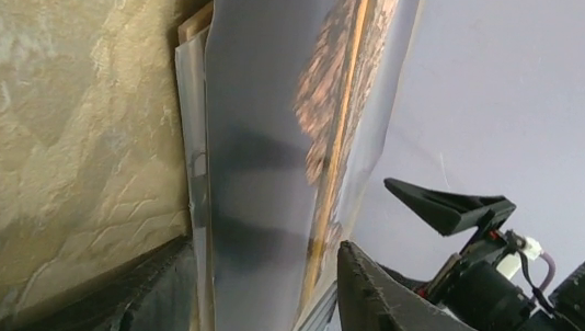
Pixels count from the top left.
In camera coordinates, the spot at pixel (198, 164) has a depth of 13.7 centimetres.
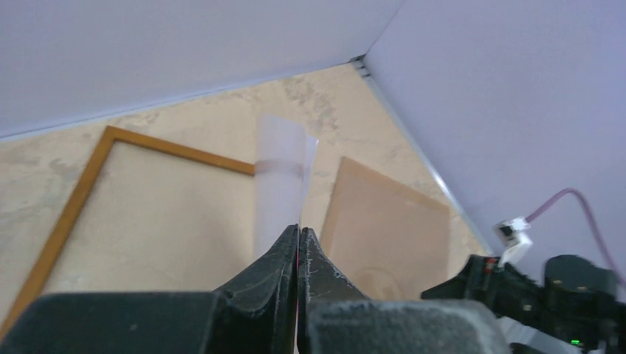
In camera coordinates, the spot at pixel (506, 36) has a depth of 63.5 centimetres.
